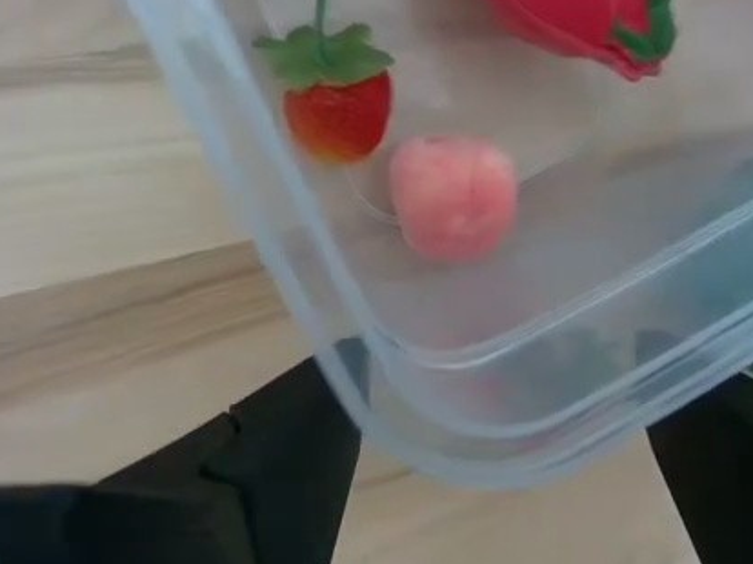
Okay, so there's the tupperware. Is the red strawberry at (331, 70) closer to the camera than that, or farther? Closer
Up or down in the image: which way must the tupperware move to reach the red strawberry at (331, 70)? Up
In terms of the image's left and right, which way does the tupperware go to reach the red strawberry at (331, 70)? Left
